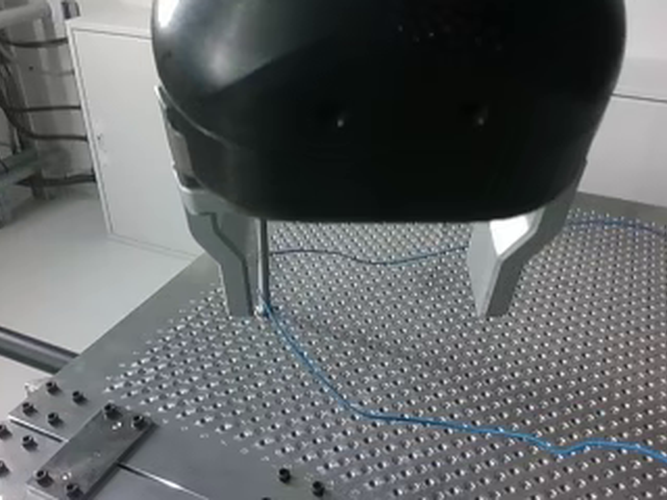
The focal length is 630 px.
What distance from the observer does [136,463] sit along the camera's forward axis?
513mm

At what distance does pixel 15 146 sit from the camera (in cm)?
228.2

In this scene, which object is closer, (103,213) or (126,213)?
(126,213)

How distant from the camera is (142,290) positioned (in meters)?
1.899

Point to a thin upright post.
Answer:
[263, 282]

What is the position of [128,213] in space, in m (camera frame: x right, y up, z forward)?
(-0.671, 0.119, 2.063)

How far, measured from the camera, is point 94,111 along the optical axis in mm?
1909

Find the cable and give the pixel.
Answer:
[372, 415]

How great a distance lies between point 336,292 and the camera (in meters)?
0.734

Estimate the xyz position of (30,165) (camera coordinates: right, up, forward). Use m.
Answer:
(-1.085, 0.302, 2.262)

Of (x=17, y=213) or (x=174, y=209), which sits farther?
(x=17, y=213)

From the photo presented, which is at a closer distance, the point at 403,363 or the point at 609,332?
the point at 403,363

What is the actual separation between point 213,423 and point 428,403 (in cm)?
19.6

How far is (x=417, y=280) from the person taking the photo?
0.762m

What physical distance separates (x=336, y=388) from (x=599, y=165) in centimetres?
104.1

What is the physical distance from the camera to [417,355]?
64.2 cm

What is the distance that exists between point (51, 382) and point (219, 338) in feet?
0.539

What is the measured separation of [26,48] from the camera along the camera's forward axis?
6.999ft

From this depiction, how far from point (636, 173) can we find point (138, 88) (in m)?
1.305
